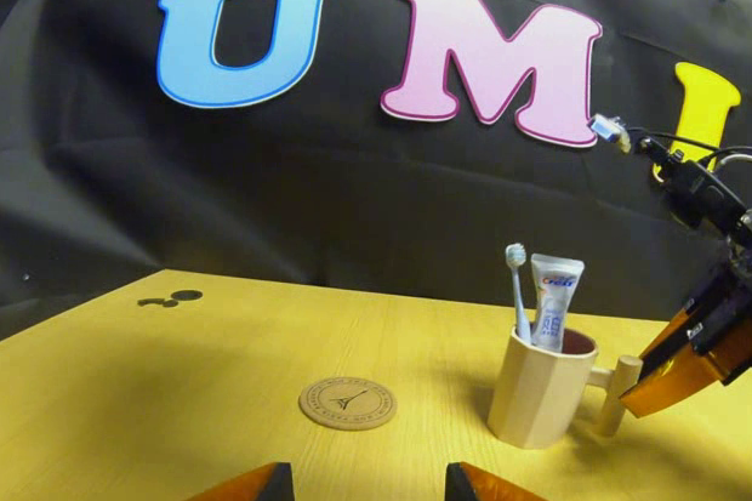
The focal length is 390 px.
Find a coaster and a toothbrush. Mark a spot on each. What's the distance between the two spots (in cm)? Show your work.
Coaster: at (343, 402), depth ≈ 36.0 cm
Toothbrush: at (520, 323), depth ≈ 32.4 cm
Gap in the image plane ≈ 18.1 cm
Depth gap = 36.0 - 32.4 = 3.6 cm
Total distance = √(gap in the image plane² + depth gap²) = √(18.1² + 3.6²) = 18.5 cm
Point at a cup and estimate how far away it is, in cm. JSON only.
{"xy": [542, 377], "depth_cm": 28.4}
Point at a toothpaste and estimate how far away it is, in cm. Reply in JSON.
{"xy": [558, 272], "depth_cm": 29.4}
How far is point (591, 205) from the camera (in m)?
0.577
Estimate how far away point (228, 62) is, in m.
0.489
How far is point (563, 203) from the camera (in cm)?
58.0
